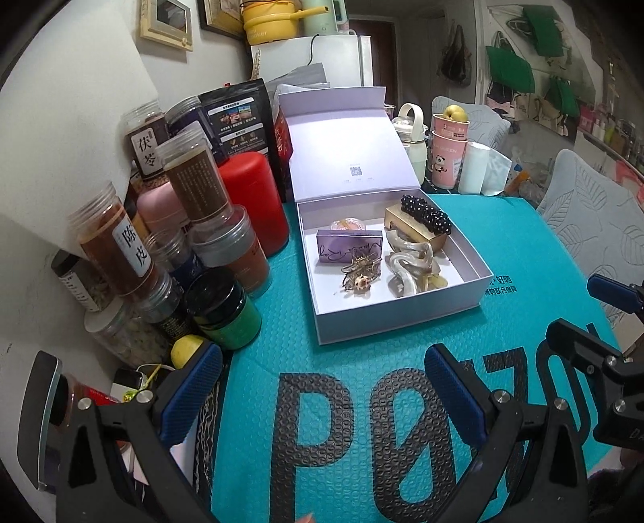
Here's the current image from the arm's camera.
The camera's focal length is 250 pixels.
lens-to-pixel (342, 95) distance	16.2 inches.
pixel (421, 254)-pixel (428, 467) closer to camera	Pixel (428, 467).
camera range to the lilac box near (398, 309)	10.0 inches.
